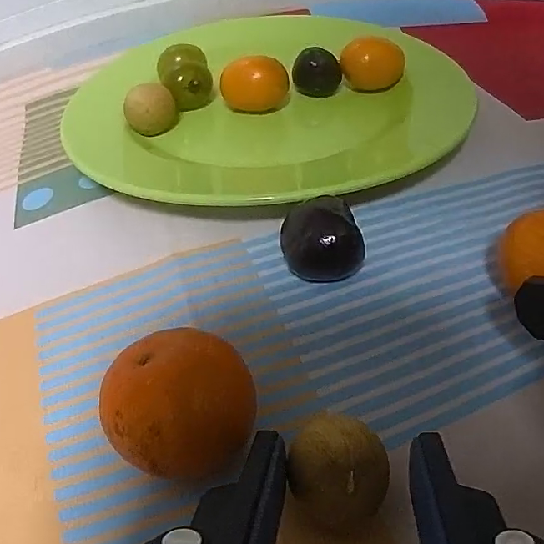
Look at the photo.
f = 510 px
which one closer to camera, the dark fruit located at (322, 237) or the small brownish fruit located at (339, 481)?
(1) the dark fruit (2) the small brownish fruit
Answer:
2
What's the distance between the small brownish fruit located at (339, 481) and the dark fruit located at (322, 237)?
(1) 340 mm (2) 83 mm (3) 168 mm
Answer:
2
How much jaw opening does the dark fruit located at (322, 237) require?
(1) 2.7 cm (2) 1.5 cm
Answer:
1
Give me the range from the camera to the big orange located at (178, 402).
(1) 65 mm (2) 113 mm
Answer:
2
